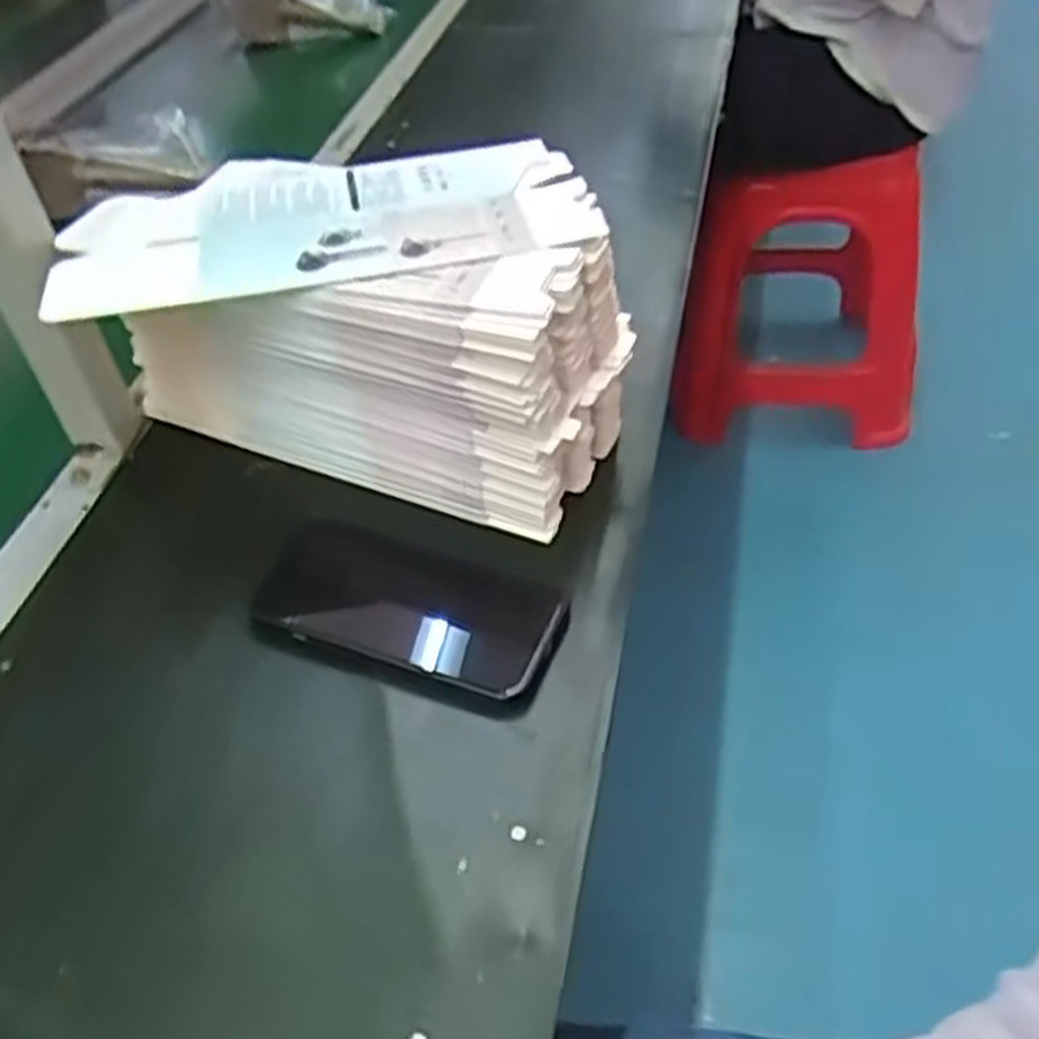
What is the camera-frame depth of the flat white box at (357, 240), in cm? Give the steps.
Edges: (46, 276), (597, 197)
Physical span across the line of sight: about 28.9 cm
Apparent span = sqrt((597 - 46)^2 + (276 - 197)^2) = 557 px
Focal length: about 1020 px
Distance from the camera = focal length * physical span / apparent span = 1020 * 28.9 / 557 = 52.9 cm
